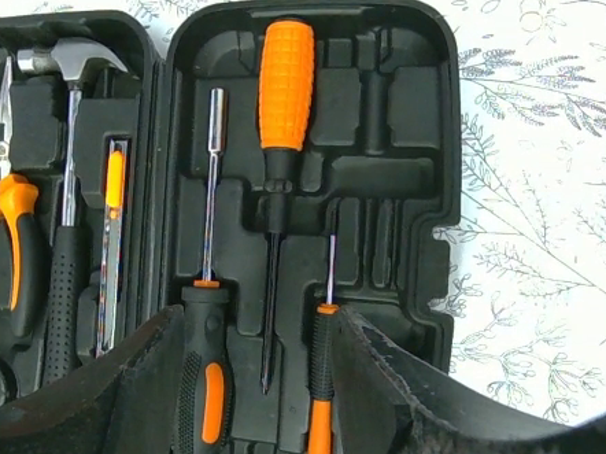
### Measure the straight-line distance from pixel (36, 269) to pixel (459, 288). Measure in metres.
About 0.231 metres

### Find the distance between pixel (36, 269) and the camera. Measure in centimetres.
About 29.3 centimetres

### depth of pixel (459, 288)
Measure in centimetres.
About 27.8 centimetres

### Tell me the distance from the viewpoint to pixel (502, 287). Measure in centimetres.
About 27.5 centimetres

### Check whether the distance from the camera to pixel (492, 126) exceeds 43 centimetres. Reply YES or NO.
NO

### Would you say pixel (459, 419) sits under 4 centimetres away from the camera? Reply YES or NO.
NO

